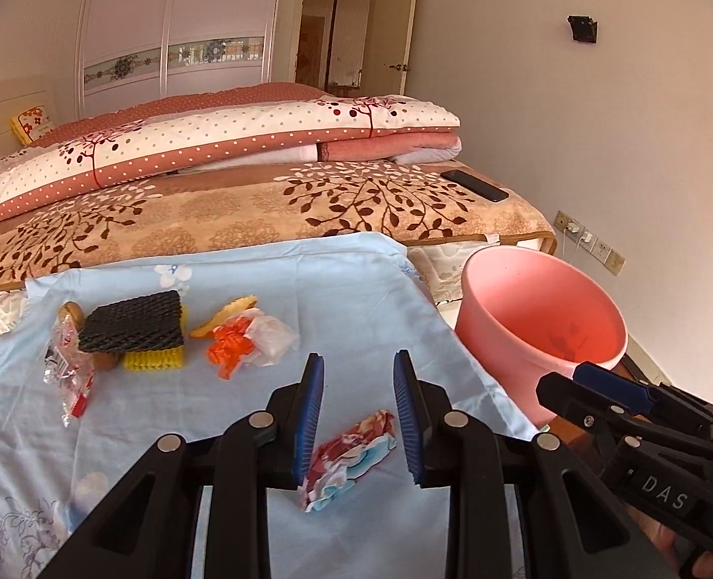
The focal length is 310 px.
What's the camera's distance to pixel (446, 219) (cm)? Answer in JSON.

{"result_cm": 51.5}

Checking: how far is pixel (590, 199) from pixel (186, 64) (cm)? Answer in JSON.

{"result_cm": 280.2}

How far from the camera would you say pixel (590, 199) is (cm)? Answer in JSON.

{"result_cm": 105.0}

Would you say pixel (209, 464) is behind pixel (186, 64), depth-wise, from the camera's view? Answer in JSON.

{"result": false}

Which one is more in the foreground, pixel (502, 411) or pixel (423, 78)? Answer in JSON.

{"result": "pixel (502, 411)"}

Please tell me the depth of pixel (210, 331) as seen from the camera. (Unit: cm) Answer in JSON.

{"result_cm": 25.2}

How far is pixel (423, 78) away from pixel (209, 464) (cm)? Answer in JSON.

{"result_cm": 264.4}

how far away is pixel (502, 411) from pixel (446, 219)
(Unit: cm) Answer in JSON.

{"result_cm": 37.7}

